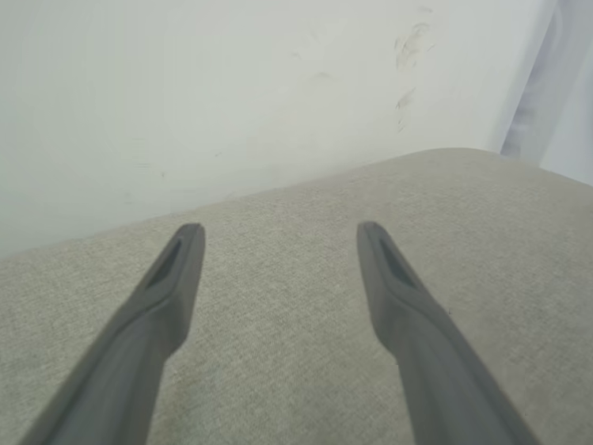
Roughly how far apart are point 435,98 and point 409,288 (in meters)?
0.73

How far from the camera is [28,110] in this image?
13.04 inches

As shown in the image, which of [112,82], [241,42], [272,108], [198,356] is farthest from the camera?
[272,108]

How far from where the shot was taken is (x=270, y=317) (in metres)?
0.20

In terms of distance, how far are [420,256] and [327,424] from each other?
0.14 meters

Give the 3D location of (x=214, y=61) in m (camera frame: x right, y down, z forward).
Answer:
(-0.091, -0.179, 0.420)

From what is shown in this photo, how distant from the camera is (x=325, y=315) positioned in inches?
8.11

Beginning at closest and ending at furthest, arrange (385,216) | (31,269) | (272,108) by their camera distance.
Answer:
(31,269), (385,216), (272,108)

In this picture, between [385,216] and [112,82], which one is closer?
[385,216]

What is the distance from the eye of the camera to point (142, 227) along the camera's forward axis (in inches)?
11.20

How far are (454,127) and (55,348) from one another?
2.702 feet

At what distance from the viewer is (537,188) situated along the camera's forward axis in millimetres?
413

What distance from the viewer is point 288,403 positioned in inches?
6.29

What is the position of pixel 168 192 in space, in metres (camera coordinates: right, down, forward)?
(-0.152, -0.036, 0.457)

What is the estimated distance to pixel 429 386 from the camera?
0.07 metres

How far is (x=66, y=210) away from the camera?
392mm

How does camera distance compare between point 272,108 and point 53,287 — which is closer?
point 53,287

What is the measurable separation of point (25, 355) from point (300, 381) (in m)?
0.12

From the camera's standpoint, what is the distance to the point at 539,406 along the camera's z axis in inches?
6.68

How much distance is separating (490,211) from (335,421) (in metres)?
0.26

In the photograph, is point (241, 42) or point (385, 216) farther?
point (241, 42)

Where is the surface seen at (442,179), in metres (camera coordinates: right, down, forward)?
(0.153, -0.046, 0.408)

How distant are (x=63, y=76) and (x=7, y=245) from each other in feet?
0.57
